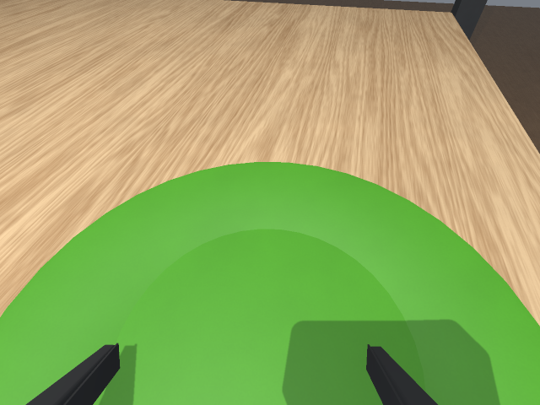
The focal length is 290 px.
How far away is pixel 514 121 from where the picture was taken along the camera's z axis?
0.259 meters

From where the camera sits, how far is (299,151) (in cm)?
23.1

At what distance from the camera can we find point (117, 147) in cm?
23.8

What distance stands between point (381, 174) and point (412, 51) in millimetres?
260

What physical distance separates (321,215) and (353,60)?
0.270 meters

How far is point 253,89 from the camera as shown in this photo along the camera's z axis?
306 mm

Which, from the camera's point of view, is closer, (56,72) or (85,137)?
(85,137)

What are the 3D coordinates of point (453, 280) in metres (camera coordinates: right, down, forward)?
(0.089, 0.038, 0.140)

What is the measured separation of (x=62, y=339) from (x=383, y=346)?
0.140 m

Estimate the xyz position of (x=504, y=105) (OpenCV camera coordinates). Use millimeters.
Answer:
(227, -94, 278)

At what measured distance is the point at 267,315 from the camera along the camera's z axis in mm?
137

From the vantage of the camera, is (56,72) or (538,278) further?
(56,72)

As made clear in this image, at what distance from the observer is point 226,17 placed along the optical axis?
0.488 meters

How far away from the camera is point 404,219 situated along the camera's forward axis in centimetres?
16.5

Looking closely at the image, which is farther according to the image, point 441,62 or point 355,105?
point 441,62

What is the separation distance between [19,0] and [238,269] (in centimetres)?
78.8

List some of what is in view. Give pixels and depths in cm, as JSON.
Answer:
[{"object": "plate", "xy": [271, 299], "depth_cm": 14.3}]

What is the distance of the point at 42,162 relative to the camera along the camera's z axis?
225mm
